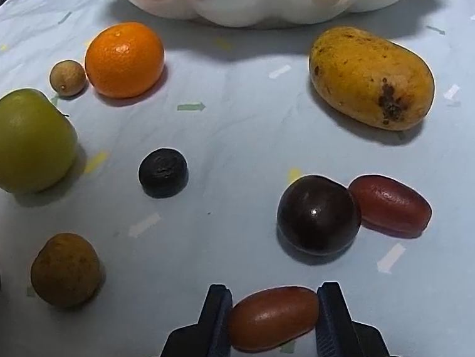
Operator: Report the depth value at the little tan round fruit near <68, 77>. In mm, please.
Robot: about 191 mm
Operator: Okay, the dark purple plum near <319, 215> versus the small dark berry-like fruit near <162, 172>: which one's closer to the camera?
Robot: the dark purple plum
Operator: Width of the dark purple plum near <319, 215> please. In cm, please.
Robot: about 2.8 cm
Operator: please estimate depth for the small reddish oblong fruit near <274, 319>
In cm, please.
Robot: about 10.9 cm
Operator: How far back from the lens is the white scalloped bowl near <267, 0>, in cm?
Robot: about 18.4 cm
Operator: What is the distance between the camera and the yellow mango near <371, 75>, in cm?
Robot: about 15.2 cm
